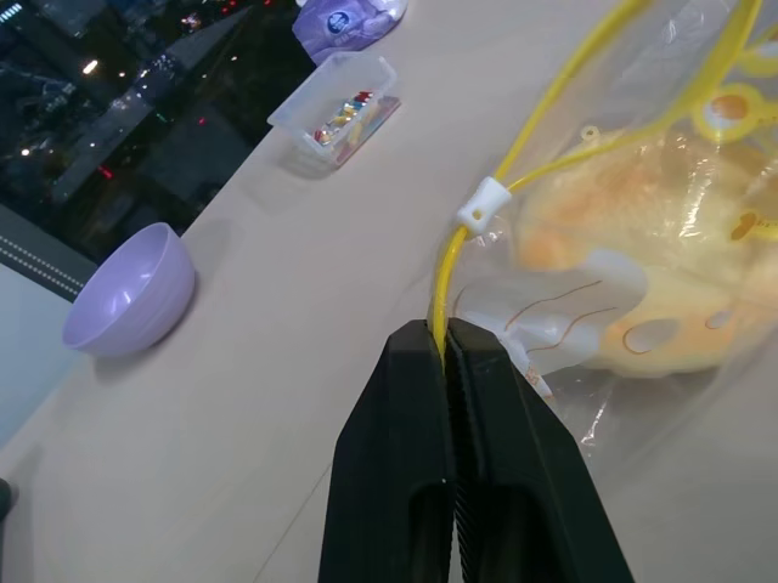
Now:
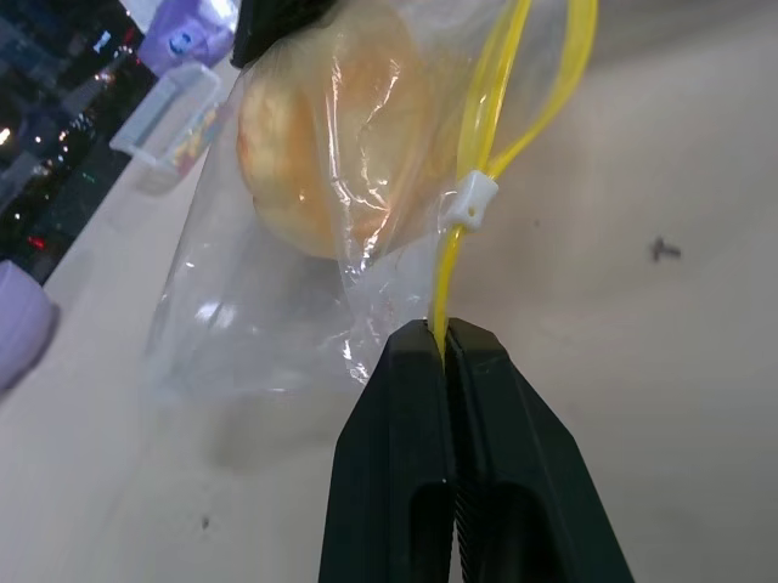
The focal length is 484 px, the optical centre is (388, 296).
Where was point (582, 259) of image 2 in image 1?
out of view
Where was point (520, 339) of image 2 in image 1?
out of view
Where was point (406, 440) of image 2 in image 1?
on the gripper
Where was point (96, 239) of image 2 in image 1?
[234, 209]
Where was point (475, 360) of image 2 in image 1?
on the gripper
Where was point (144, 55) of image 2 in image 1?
[299, 29]
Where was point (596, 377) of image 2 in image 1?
out of view
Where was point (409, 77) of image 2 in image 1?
out of view
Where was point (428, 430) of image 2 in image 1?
on the gripper
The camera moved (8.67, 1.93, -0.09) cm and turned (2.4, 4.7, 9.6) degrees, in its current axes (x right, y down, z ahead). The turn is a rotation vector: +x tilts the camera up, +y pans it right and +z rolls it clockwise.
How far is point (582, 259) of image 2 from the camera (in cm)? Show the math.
Same point in image 1: out of view, so can't triangulate
Depth by eye ≈ 14.9 cm
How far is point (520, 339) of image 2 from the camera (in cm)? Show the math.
Same point in image 1: out of view, so can't triangulate
Depth by eye ≈ 14.7 cm
